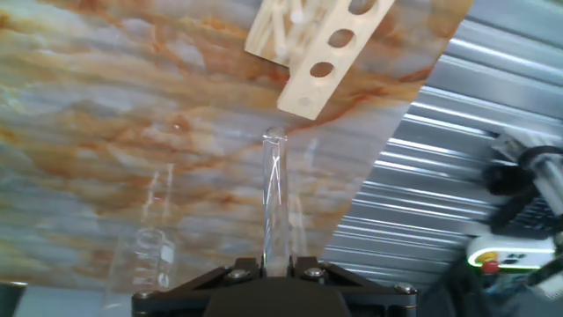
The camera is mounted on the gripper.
depth from camera for pixel (413,229)
Give it in cm. A rough figure will do.

62 cm.

Along the viewing direction, how far away is the wooden rack located at (318,44) (cm)? A rough figure will do.

29 cm.

Quick sanity check: pixel (348,211) more than 100 cm out from the camera? Yes or no?

No.

